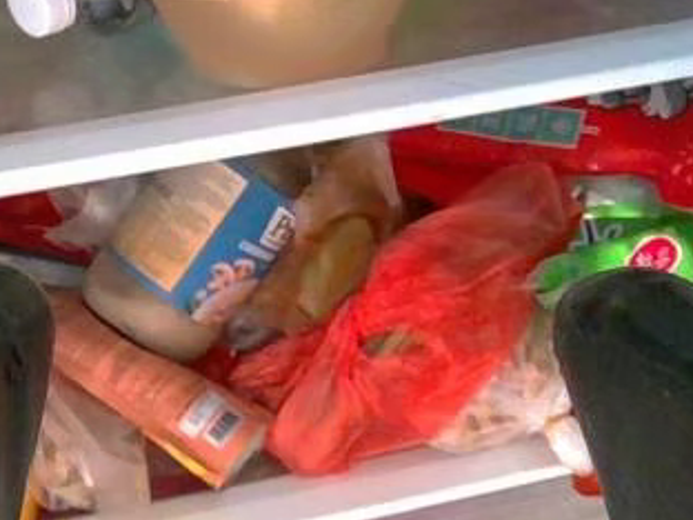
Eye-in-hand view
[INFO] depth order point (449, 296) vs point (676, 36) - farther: point (449, 296)
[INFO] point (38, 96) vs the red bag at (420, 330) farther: red bag at (420, 330)
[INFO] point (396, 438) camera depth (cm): 48
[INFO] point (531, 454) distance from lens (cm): 47
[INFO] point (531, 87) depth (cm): 34
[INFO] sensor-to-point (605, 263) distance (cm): 44
